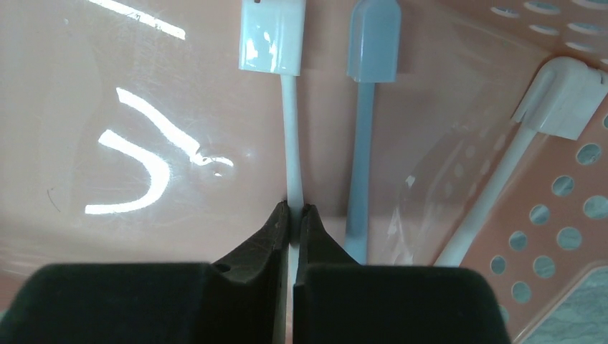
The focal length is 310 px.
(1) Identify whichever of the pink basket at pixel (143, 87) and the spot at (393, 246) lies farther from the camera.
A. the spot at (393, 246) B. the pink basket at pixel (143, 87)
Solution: A. the spot at (393, 246)
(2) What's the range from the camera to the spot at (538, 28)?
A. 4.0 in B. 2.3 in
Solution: A. 4.0 in
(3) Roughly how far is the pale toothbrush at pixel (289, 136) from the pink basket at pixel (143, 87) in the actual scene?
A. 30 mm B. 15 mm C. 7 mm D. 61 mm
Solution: D. 61 mm
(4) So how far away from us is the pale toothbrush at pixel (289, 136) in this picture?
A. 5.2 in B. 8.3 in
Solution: A. 5.2 in
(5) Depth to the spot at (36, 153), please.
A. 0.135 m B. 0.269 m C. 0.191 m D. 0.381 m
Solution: A. 0.135 m
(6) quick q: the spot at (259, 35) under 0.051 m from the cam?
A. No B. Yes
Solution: A. No
